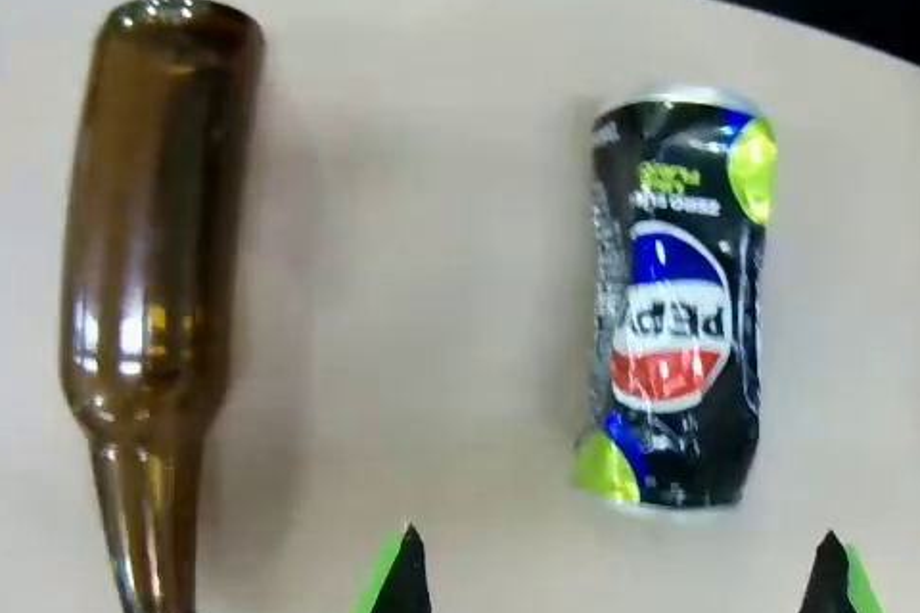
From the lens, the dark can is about 18 cm away.
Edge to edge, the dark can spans 5 cm.
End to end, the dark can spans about 11 cm.
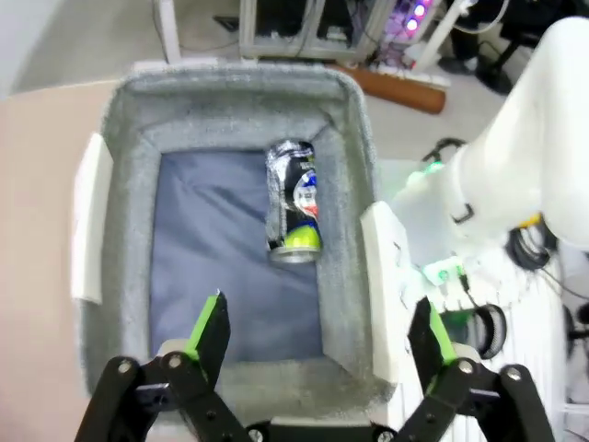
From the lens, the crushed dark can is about 29 cm away.
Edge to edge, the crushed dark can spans 4 cm.
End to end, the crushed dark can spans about 12 cm.
